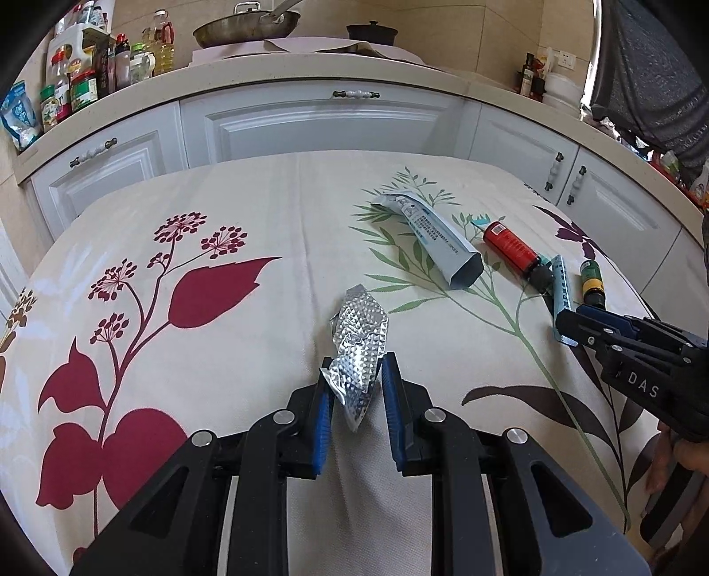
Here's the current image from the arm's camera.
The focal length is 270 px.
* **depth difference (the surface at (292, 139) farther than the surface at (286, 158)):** 18.5 centimeters
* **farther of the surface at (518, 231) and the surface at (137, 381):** the surface at (518, 231)
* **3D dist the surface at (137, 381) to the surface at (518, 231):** 34.7 centimeters
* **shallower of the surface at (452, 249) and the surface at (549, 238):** the surface at (452, 249)
